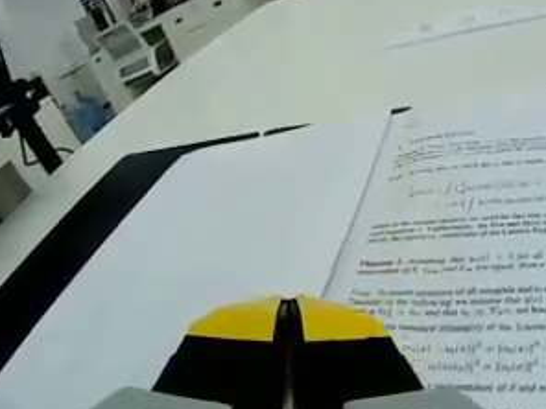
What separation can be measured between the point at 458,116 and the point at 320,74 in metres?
0.184

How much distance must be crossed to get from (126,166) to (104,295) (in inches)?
7.55

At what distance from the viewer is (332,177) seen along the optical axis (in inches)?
7.59

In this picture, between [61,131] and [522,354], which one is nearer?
[522,354]

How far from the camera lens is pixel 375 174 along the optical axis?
0.583 feet

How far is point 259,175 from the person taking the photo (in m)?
0.233

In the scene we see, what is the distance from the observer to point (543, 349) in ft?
0.273

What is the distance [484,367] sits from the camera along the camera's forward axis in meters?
0.090

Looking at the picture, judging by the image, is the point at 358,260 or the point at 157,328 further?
the point at 157,328

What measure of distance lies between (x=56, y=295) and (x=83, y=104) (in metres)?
4.053

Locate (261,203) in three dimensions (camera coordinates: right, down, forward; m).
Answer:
(-0.006, 0.000, 0.207)

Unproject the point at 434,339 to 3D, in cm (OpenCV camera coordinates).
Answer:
(4.7, 4.2, 10.5)

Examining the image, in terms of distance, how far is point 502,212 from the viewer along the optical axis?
12.5cm

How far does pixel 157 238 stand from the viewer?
23.0cm

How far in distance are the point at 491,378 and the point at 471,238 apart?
0.177ft

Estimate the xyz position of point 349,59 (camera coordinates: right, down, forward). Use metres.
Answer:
(0.072, -0.134, 0.341)

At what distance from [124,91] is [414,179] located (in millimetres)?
3435

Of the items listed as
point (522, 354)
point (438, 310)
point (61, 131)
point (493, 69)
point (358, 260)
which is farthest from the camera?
point (61, 131)

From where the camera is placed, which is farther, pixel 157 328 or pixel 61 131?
pixel 61 131

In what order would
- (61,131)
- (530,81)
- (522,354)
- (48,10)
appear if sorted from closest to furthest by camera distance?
(522,354) < (530,81) < (61,131) < (48,10)

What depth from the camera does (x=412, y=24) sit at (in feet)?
1.137

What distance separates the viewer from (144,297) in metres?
0.188

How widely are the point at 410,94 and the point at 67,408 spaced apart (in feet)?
0.881
